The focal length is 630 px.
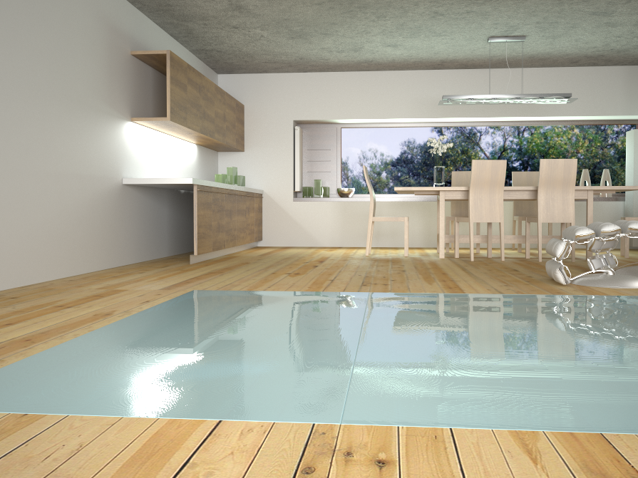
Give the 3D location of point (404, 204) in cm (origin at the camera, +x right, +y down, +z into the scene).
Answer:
(119, -48, 875)

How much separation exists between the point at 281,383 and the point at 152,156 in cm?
509

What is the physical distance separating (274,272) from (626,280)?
8.49 ft

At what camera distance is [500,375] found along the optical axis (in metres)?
1.92

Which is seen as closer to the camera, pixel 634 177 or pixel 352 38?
pixel 352 38

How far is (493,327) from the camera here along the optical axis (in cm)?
271

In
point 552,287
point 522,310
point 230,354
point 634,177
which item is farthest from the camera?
point 634,177

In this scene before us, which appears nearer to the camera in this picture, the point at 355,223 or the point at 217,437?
the point at 217,437

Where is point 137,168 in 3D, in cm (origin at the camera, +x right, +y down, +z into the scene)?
(-175, -68, 610)

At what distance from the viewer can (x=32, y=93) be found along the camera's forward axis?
14.1 ft

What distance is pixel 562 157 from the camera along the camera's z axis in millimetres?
8914

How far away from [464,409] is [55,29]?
13.9 ft

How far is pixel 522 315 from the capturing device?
3023 millimetres

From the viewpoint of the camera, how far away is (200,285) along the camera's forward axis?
14.0ft

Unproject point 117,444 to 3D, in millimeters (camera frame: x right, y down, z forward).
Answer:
(-429, 437, 1359)

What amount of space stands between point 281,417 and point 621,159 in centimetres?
864

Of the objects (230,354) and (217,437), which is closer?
(217,437)

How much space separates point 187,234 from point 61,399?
6076 mm

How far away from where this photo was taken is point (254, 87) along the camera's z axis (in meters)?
8.91

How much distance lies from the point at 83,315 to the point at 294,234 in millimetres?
5967

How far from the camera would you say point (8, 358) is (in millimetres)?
2147

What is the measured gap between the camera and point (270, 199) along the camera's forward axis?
8.96 metres

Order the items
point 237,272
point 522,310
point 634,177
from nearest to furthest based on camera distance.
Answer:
point 522,310 → point 237,272 → point 634,177
